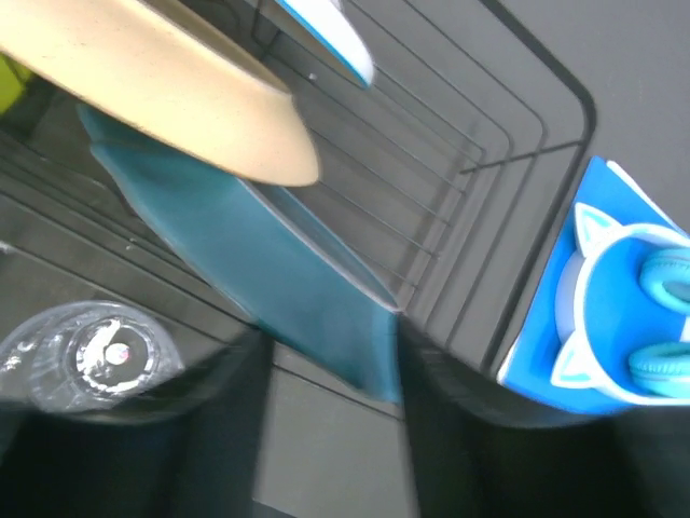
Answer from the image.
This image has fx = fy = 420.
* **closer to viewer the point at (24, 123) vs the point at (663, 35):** The point at (24, 123).
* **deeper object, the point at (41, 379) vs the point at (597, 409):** The point at (597, 409).
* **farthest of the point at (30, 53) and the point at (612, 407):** The point at (612, 407).
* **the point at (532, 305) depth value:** 40.3 cm.
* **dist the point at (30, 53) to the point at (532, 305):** 40.5 cm.
